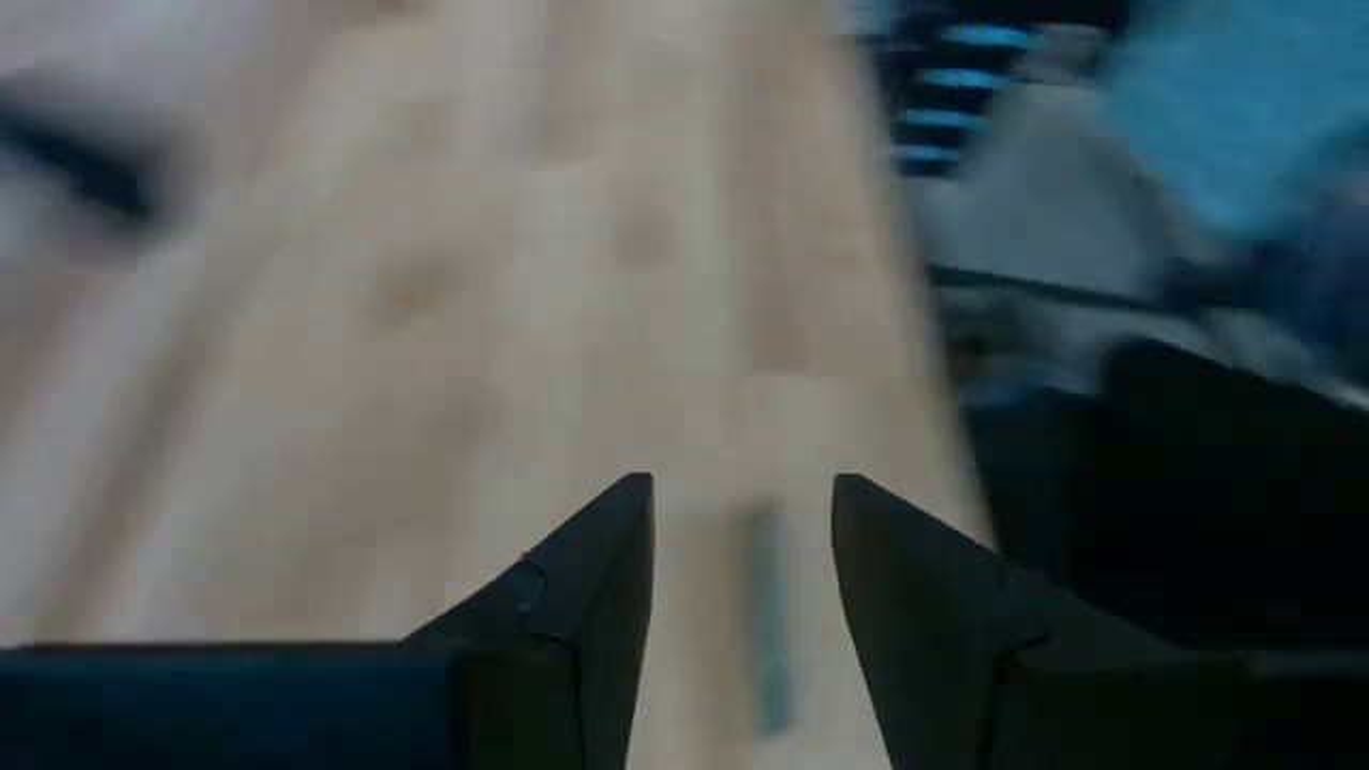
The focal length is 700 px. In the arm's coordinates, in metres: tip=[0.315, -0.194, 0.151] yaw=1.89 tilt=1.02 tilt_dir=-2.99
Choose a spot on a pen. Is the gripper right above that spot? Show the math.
Pen: at (764, 621)
Spot straight below the gripper: (600, 719)
Error right in the picture ≈ 0.058 m
Error up in the picture ≈ 0.037 m
Picture right, in the arm's axes = (cos(yaw), sin(yaw)) = (cos(1.89), sin(1.89)) = (-0.314, 0.949)
Picture up, in the arm's axes = (-sin(yaw), cos(yaw)) = (-0.949, -0.314)
Move = error right × picture right + error up × picture up = 0.058 × (-0.314, 0.949) + 0.037 × (-0.949, -0.314) = (-0.053, 0.043) m
Goal = tip + move = (0.315, -0.194) + (-0.053, 0.043) = (0.262, -0.151) m
Length of the move = √((-0.053)² + 0.043²) = 0.068 m
Lined up (within 0.02 m)? 0.068 ≥ 0.02, so no
